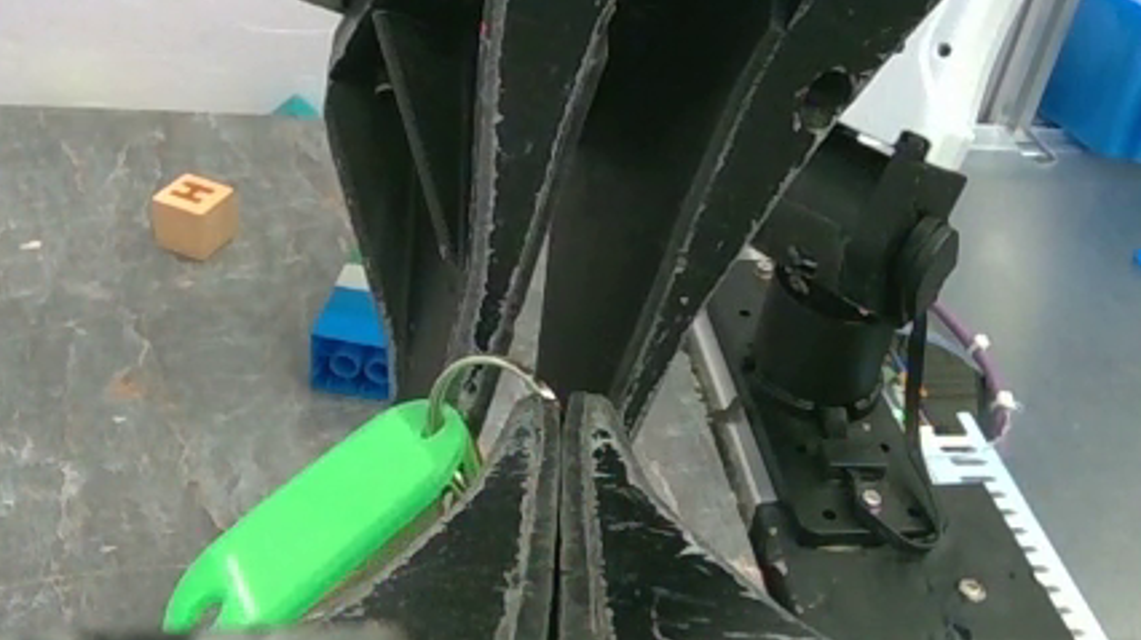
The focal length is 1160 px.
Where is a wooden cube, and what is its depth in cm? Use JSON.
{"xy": [194, 210], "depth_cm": 58.5}
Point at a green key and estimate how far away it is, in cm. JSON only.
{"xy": [328, 523], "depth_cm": 15.5}
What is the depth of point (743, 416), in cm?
54.6
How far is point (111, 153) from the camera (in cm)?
66.7
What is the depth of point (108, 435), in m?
0.49
